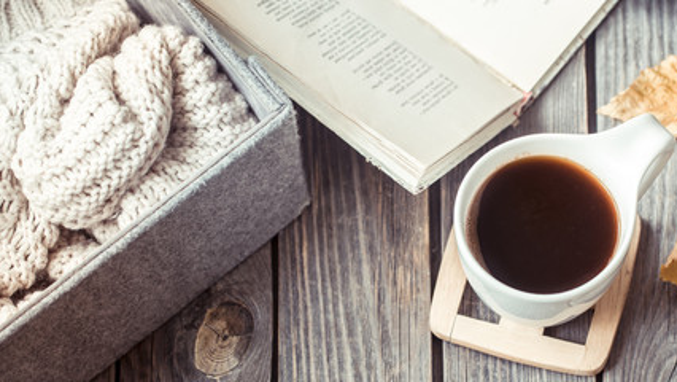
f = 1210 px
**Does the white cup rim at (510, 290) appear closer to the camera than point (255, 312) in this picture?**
Yes

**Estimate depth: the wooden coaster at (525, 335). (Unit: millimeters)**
609 mm

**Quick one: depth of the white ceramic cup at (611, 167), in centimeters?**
55.6 cm

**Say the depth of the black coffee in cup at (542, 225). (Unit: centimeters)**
57.5 cm

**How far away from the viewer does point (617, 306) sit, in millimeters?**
613 mm

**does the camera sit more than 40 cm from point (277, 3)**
Yes

